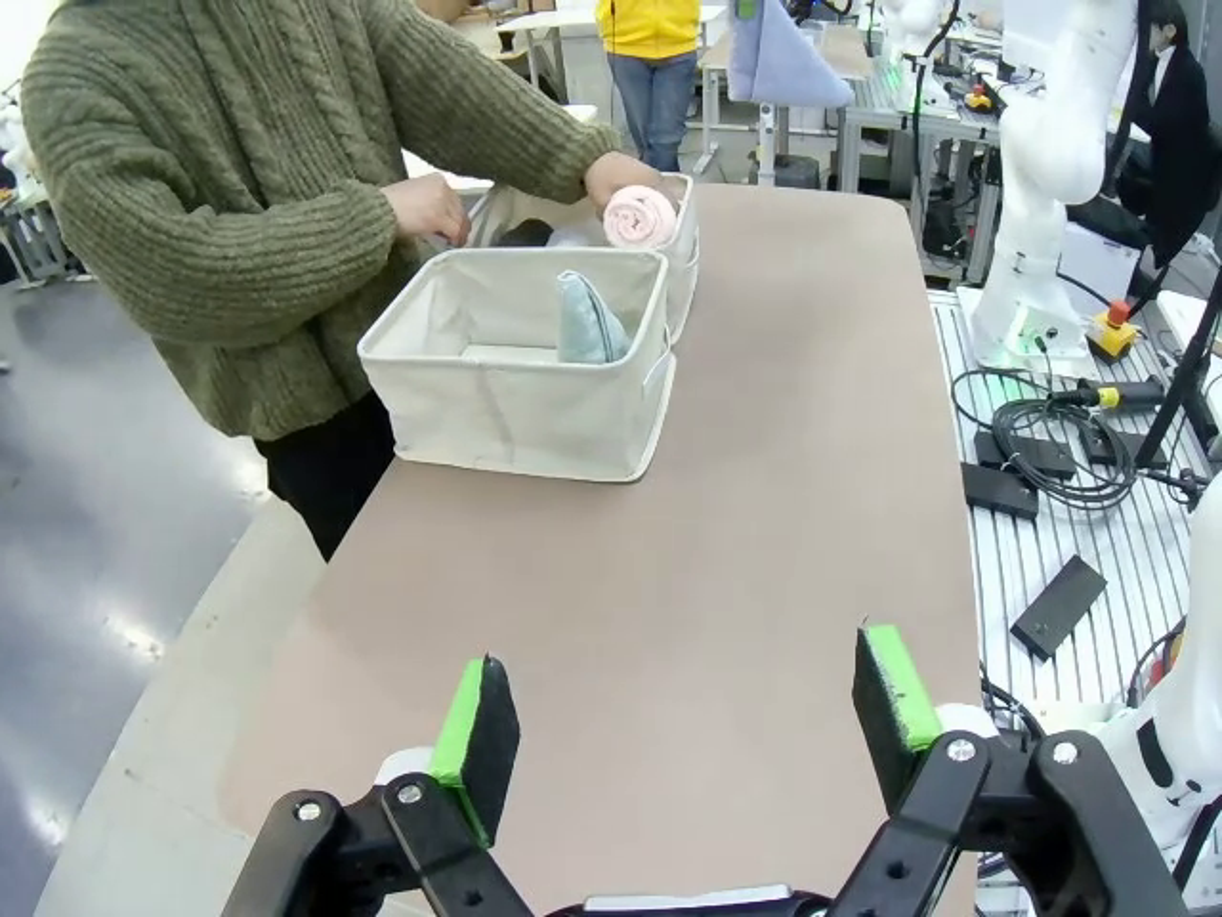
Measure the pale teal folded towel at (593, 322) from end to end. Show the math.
True size ≈ 6.9 cm
Edges: (593, 285), (593, 363)
Apparent size = 363 − 285 = 78 px
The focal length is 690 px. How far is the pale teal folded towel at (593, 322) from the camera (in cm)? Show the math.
Distance from the camera = focal length × true size ÷ apparent size = 690 × 6.9 ÷ 78 = 61.0 cm
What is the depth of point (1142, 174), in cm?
190.0
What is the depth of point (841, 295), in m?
0.885
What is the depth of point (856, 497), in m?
0.637
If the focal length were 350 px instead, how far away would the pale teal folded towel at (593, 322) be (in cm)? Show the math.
Distance from the camera = focal length × true size ÷ apparent size = 350 × 6.9 ÷ 78 = 31.0 cm
